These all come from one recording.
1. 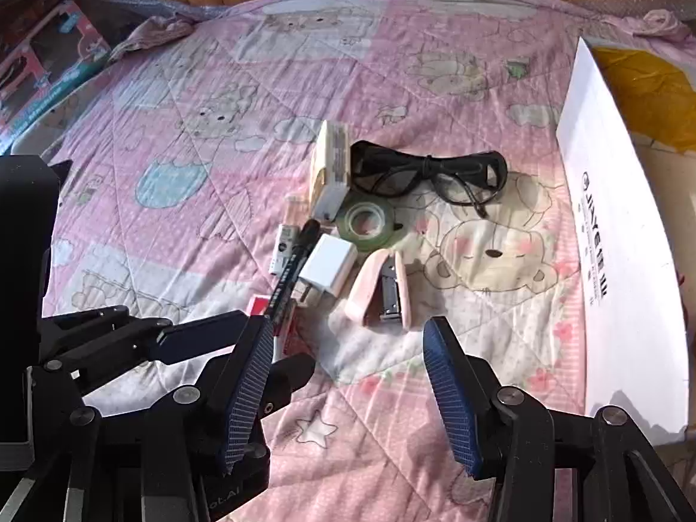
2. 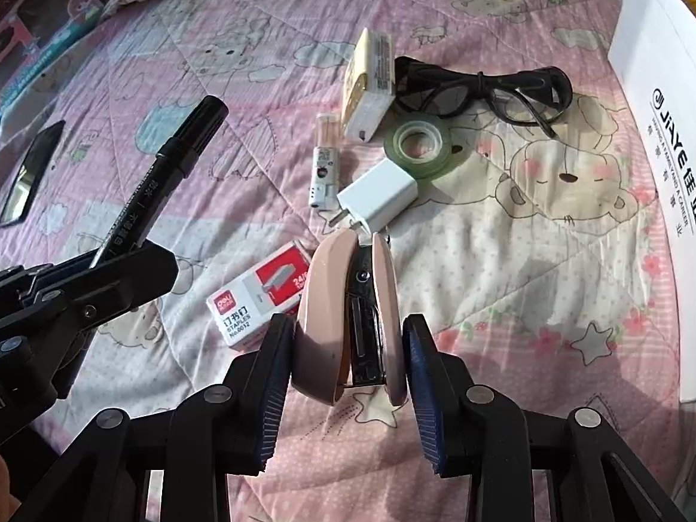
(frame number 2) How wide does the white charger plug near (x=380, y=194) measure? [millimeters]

Probably around 45 mm.

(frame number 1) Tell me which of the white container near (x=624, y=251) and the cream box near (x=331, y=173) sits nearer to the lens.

The nearer one is the white container.

